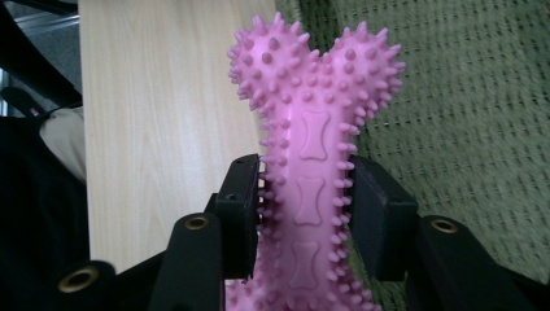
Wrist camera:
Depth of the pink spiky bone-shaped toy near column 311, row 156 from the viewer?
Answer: 3.1 inches
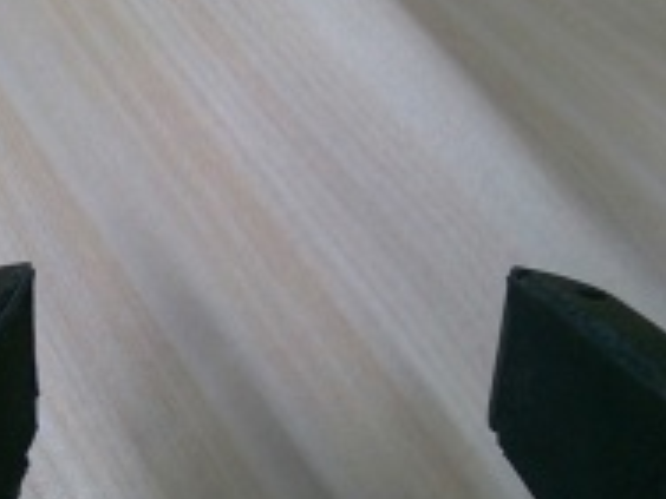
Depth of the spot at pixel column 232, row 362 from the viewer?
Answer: 5.3 inches
